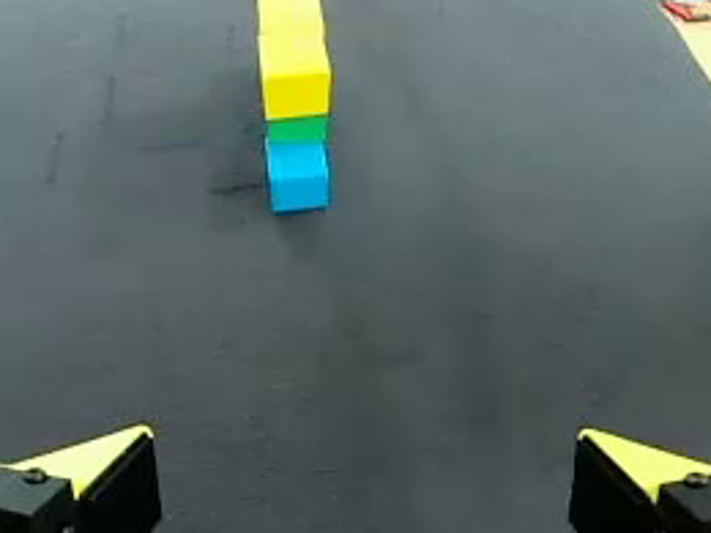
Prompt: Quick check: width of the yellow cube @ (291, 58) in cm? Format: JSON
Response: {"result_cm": 3.1}

